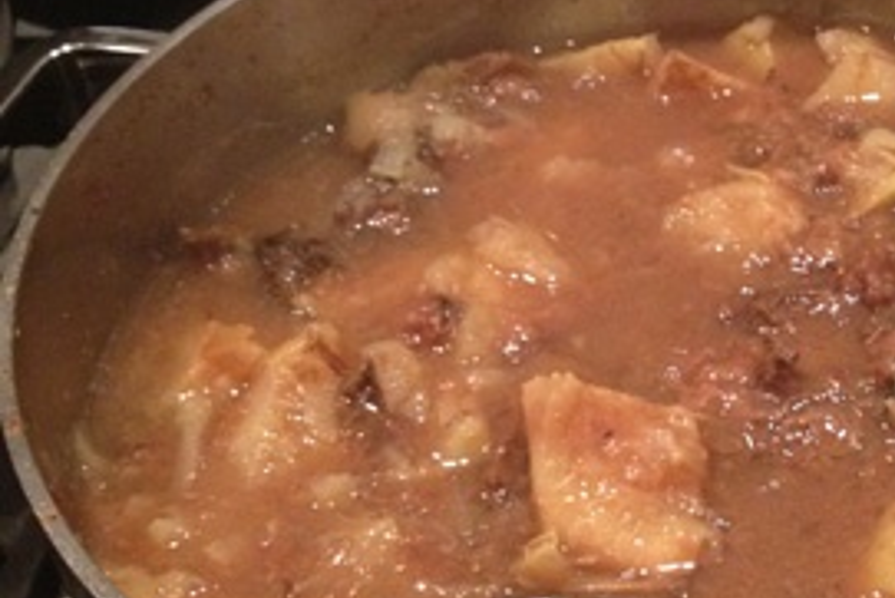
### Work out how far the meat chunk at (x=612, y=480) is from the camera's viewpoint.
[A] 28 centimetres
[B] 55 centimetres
B

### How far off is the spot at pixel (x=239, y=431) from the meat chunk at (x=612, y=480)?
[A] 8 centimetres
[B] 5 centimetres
A

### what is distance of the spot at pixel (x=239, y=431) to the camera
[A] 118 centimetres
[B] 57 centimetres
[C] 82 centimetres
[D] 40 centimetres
B

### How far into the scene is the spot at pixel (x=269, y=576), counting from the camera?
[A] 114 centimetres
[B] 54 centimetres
B

